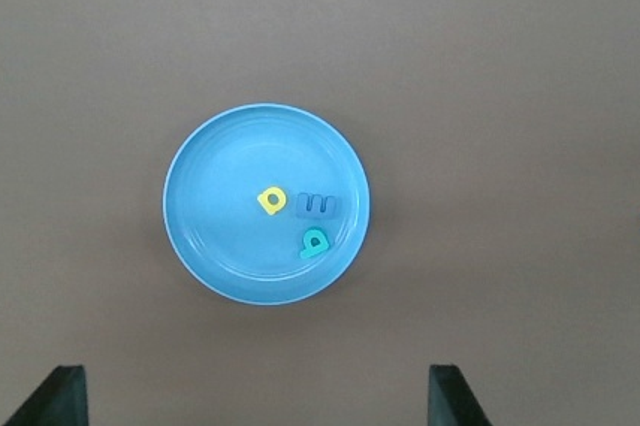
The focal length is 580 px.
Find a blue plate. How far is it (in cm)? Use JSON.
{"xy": [259, 253], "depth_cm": 57.8}
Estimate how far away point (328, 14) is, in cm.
55.3
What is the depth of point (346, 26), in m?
0.555
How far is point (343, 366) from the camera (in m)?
0.600
